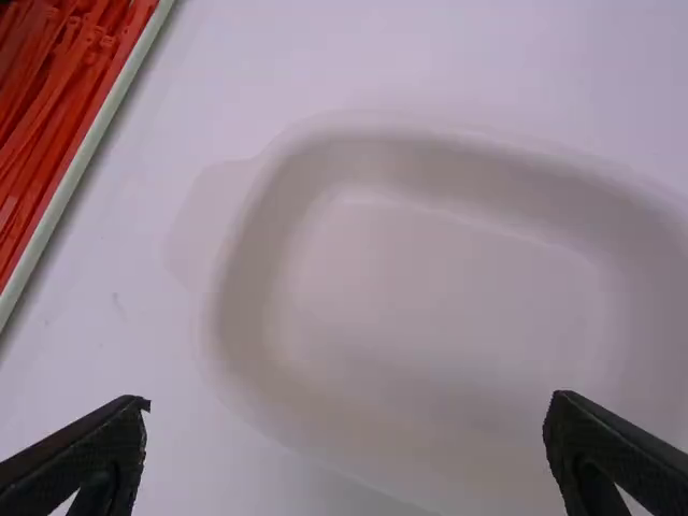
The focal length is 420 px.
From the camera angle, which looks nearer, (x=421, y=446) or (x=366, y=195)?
(x=421, y=446)

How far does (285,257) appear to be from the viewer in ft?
0.692

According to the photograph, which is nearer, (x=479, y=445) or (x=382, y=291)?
(x=479, y=445)

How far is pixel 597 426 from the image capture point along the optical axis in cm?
7.6

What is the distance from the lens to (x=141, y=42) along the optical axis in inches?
10.45

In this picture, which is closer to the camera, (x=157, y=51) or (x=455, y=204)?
(x=455, y=204)

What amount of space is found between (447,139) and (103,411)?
0.163 m

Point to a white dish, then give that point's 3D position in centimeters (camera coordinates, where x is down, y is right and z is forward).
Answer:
(452, 135), at (-5.6, 4.7, 18.6)

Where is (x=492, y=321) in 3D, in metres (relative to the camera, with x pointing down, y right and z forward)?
(0.027, 0.067, 0.193)

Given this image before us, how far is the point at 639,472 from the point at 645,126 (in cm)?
21.2

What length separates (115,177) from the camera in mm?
250

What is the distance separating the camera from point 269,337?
201mm

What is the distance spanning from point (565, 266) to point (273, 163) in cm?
14.3

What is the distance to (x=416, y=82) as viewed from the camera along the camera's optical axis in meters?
0.243

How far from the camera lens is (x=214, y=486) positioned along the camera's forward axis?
0.190 m

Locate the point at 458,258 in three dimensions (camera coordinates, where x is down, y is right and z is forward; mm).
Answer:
(-2, 55, 204)

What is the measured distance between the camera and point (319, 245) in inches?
8.45

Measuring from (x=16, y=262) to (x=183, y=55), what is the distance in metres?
0.161
